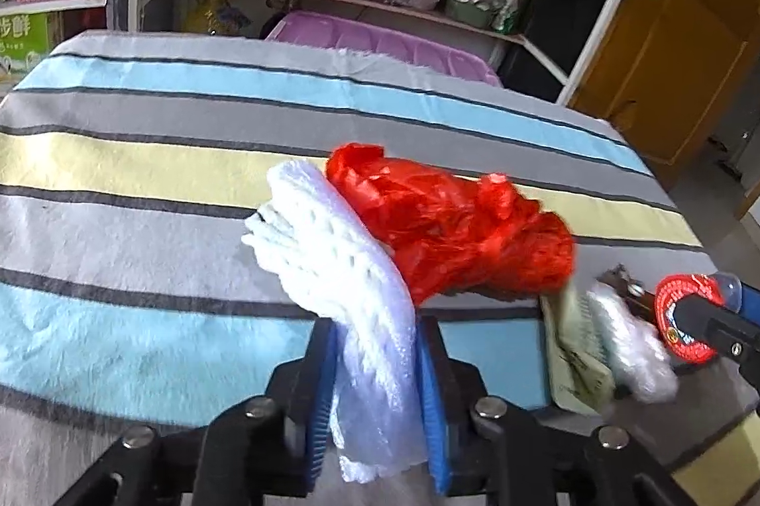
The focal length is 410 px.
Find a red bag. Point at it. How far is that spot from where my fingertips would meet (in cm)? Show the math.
Where the fingertips would meet: at (372, 328), depth: about 13.1 cm
Red bag: at (454, 232), depth: about 15.4 cm
Ahead = object depth - fingertip depth = 15.4 - 13.1 = 2.3 cm
Right of the fingertips: about 3.1 cm
Down from the fingertips: about -3.1 cm
Straight-line distance = sqrt(ahead^2 + right^2 + down^2) = sqrt(2.3^2 + 3.1^2 + (-3.1)^2) = 5.0 cm
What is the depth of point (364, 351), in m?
0.112
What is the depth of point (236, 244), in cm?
17.0
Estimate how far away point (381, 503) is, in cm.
11.1
